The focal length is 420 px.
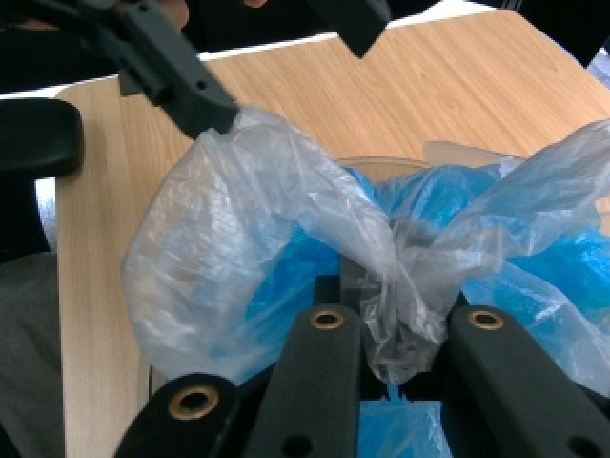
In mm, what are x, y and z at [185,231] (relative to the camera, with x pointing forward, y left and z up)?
(121, 33, -1)

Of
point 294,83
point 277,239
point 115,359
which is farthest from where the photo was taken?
point 294,83

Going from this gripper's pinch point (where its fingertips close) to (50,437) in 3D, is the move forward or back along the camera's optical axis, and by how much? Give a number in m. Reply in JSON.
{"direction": "forward", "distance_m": 0.204}

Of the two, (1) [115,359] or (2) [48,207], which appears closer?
(1) [115,359]

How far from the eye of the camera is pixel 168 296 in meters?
0.12

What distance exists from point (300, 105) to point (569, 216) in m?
0.38

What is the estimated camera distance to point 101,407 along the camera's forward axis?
0.920 ft

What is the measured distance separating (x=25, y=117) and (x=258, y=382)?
0.41m

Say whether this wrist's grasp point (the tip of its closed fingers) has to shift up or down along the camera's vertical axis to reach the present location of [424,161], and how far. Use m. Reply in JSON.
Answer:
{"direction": "up", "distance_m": 0.076}

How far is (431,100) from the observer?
457 millimetres

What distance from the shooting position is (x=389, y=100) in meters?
0.46

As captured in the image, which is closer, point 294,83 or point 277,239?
point 277,239

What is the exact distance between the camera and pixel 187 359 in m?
0.12

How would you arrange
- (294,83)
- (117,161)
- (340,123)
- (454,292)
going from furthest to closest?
1. (294,83)
2. (340,123)
3. (117,161)
4. (454,292)

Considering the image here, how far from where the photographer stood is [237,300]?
4.75 inches

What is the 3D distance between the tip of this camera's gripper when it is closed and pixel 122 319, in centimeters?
26.1

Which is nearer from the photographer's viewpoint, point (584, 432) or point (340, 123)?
point (584, 432)

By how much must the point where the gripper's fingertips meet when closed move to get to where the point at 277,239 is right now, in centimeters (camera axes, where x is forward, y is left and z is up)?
(0.7, 2.7, 0.6)

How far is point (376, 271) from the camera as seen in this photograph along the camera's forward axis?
86mm

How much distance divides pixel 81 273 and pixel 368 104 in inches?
12.66

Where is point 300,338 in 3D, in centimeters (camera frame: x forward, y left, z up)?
(6.9, 0.1, -1.8)

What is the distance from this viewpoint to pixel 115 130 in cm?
43.0

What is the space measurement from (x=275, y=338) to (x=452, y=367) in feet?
0.17

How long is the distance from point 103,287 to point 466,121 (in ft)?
1.25

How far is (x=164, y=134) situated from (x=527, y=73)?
429mm

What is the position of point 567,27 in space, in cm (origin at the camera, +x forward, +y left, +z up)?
(125.3, -84.3, 64.8)

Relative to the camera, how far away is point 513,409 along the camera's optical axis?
0.168 ft
